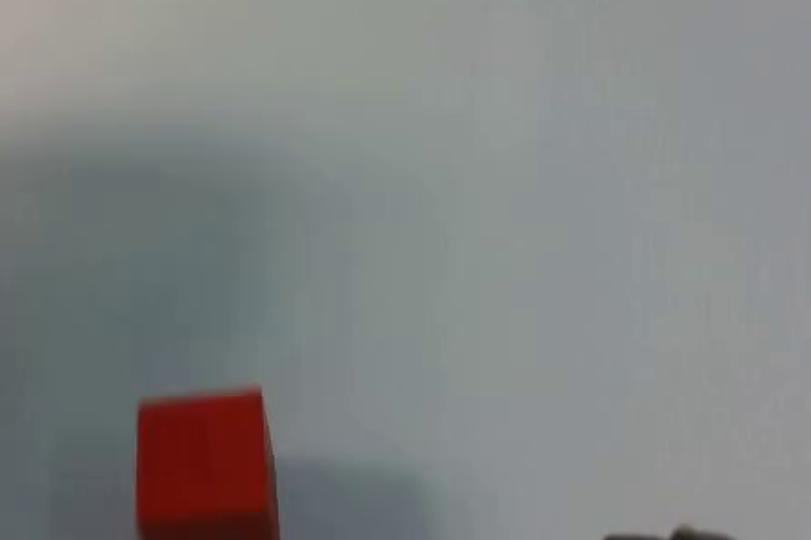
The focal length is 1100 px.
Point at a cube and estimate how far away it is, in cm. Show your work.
Location: (206, 480)
Endpoints: (135, 488), (274, 478)
Size in the image = √((274 − 135)² + (488 − 478)²) = 139 px
Actual size ≈ 5.1 cm
Depth = focal length × actual size / size in the image = 1100 × 5.1 / 139 = 40.4 cm
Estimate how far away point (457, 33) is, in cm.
60.9
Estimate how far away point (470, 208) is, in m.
0.534
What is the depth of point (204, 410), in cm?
42.1
